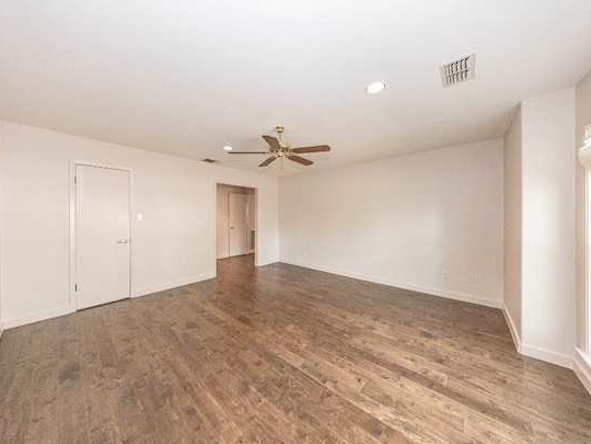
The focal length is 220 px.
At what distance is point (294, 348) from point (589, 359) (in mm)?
2394

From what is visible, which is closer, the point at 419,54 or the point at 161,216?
the point at 419,54

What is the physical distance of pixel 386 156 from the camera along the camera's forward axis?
4277 mm

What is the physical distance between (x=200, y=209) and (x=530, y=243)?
483cm

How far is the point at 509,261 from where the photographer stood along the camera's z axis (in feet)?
9.85

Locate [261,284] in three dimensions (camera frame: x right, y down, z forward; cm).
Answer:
(-71, 124, 441)

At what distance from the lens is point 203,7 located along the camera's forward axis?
1157 millimetres

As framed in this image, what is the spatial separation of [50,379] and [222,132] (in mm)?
2973

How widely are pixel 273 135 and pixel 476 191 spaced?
10.6 ft

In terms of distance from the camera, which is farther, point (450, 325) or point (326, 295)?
point (326, 295)

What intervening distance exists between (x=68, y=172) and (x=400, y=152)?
522cm

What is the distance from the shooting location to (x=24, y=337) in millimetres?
2388

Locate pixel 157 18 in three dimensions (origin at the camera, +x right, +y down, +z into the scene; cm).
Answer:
(-80, -116, 121)

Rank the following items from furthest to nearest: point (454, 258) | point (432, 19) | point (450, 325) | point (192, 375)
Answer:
point (454, 258) → point (450, 325) → point (192, 375) → point (432, 19)

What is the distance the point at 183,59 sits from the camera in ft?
5.08

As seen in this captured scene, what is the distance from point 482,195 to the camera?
11.6 ft

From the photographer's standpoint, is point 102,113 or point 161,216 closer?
point 102,113

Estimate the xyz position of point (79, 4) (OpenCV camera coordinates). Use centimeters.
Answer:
(-116, -116, 110)

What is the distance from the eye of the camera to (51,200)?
2.83 meters

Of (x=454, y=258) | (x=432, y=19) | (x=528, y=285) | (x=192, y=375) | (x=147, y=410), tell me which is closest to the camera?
(x=432, y=19)

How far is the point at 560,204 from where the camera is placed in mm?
2148

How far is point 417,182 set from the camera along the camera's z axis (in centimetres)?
409

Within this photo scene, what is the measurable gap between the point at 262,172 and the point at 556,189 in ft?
16.1
